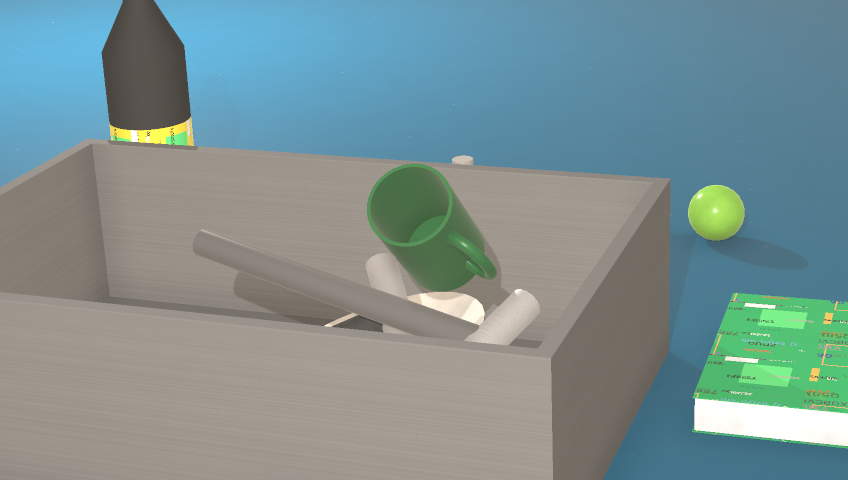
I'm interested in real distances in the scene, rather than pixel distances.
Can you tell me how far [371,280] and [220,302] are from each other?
1.206 feet

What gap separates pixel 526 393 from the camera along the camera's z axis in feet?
3.788

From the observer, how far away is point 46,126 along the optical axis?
2.356 m

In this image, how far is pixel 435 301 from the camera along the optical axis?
148.3 centimetres

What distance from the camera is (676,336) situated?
1580mm

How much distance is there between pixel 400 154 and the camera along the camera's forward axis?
2160 millimetres

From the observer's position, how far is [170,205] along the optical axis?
1.665 meters

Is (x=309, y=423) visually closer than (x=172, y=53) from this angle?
Yes

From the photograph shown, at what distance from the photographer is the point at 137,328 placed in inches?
49.17

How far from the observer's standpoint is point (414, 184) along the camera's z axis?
4.534ft

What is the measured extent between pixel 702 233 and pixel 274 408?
2.345 feet

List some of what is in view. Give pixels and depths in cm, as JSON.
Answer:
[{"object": "mug", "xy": [418, 215], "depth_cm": 143.5}]

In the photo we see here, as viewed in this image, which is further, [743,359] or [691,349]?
[691,349]

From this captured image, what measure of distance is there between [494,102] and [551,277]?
858mm

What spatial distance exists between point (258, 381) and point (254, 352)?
0.077 feet

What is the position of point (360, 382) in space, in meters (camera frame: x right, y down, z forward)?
(-0.046, 0.103, 1.198)

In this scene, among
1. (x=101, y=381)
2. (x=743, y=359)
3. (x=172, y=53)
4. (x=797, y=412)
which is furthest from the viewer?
(x=172, y=53)

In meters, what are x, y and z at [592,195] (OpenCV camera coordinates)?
(0.153, -0.040, 1.506)
